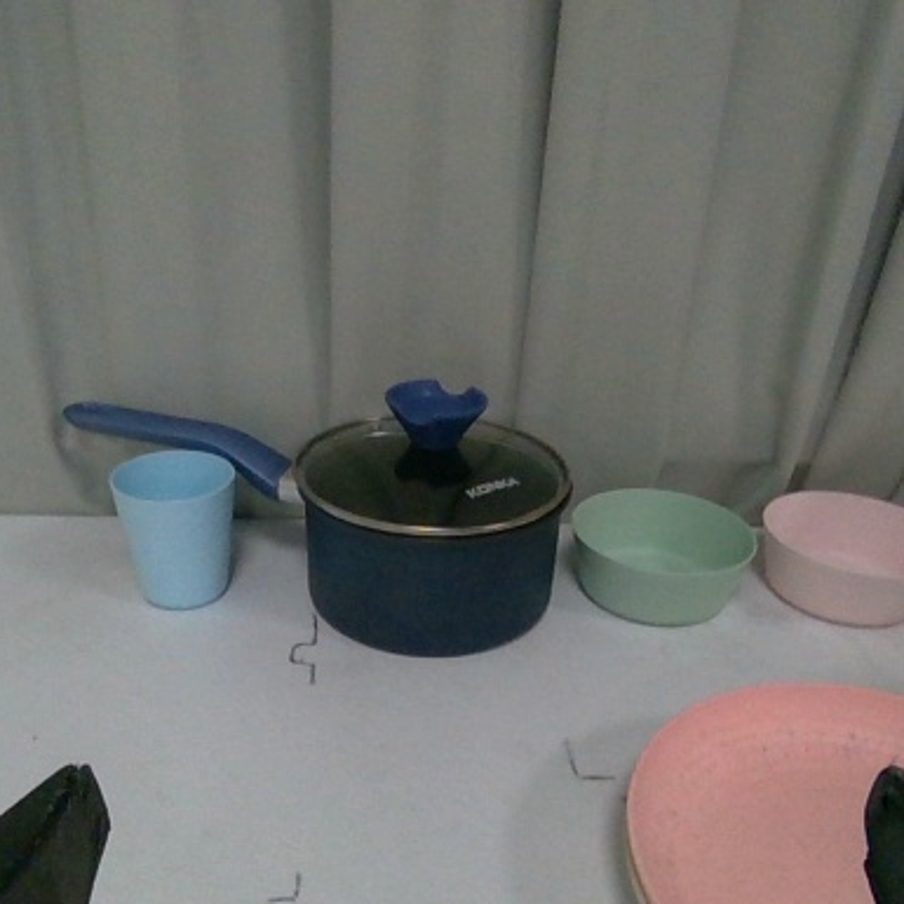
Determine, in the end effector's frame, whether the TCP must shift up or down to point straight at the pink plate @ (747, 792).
down

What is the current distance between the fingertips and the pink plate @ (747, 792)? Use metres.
0.393

